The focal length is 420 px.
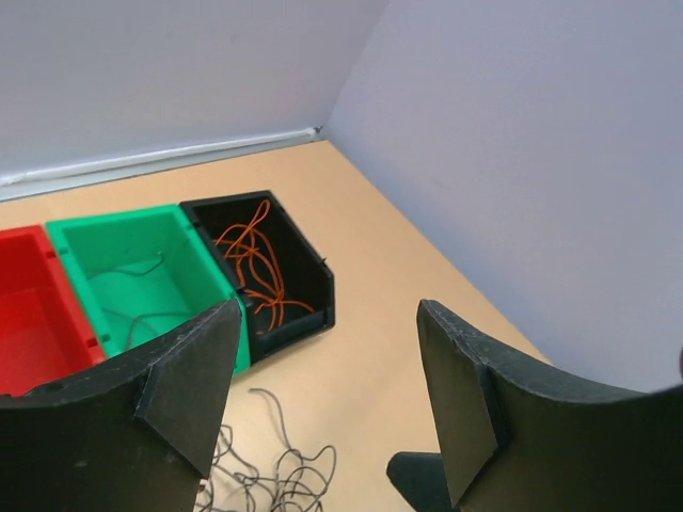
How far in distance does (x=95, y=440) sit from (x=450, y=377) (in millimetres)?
77

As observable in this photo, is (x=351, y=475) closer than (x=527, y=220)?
Yes

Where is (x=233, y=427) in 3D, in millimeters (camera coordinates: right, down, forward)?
(-106, 157, 394)

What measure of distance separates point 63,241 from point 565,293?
2.254 feet

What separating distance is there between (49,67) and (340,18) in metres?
0.411

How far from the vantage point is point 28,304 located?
37.3 cm

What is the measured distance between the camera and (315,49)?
0.654 metres

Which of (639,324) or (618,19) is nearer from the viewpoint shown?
(618,19)

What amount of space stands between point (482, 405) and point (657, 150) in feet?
2.063

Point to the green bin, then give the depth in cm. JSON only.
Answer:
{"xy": [128, 268], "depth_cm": 44.3}

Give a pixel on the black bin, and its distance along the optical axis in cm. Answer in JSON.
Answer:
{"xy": [304, 272], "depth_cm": 49.6}

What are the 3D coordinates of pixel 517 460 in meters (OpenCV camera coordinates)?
(0.027, 0.031, 0.065)

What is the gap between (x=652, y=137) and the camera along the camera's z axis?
0.544 meters

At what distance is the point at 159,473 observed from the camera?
3.33 inches

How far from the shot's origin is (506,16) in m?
0.597

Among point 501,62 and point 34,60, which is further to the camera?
point 501,62

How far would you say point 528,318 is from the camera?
2.401 feet

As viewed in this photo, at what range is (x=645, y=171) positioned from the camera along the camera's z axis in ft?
1.840

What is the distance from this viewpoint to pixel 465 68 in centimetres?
65.4
